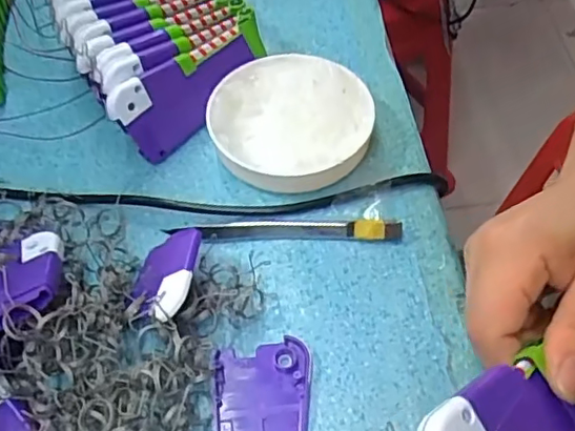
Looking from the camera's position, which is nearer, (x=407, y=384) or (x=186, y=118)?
(x=407, y=384)

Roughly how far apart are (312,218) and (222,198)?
0.061 meters

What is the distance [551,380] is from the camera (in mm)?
228

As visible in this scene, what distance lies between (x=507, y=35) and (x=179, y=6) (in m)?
1.318

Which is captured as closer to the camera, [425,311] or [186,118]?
[425,311]

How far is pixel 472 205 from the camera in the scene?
1242 mm

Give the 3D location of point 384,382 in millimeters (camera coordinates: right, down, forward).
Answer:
(53, 91, 322)

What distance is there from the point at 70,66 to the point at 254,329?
0.218 meters

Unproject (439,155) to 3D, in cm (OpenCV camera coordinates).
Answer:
(29.9, -11.6, 118.7)

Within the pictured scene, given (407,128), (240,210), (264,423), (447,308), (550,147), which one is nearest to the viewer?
(264,423)

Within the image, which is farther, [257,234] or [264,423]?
[257,234]

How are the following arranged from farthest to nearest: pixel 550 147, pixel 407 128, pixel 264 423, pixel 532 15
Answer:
pixel 532 15
pixel 550 147
pixel 407 128
pixel 264 423

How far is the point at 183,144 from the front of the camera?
0.417 meters

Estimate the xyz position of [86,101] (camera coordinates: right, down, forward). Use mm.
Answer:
(-132, -74, 411)

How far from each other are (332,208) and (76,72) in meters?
0.192

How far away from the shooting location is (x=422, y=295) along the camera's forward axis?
0.350 meters

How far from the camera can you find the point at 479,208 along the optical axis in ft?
4.002

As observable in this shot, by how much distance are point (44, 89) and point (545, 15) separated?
1462mm

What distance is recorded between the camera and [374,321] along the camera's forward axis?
13.51 inches

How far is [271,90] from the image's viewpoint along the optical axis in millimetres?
428

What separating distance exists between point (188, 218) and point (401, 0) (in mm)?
627

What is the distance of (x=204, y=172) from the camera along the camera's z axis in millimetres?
409

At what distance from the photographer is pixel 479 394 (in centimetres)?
21.3
